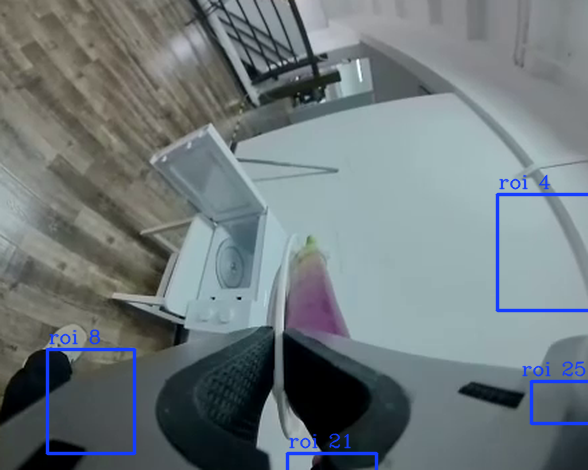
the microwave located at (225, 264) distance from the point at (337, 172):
99 centimetres
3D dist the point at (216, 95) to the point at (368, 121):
170 centimetres
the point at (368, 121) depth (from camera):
163 centimetres
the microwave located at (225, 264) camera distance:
94 centimetres
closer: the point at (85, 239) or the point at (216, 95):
the point at (85, 239)
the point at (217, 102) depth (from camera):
197 centimetres
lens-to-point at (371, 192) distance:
125 centimetres
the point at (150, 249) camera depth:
108 centimetres
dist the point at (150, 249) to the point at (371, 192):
144 centimetres
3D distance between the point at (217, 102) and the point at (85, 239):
203 centimetres
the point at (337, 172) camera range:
141 centimetres
